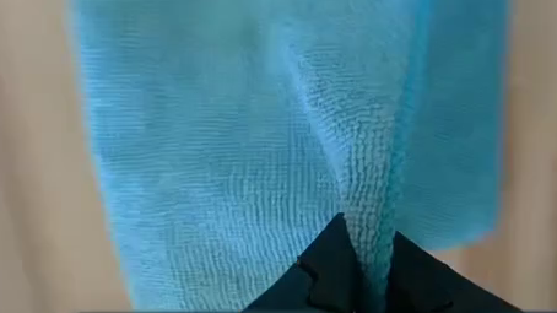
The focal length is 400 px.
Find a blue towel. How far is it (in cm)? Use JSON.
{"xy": [290, 57], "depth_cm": 14.8}
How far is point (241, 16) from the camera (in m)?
0.141
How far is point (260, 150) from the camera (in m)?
0.155
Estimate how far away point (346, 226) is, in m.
0.095
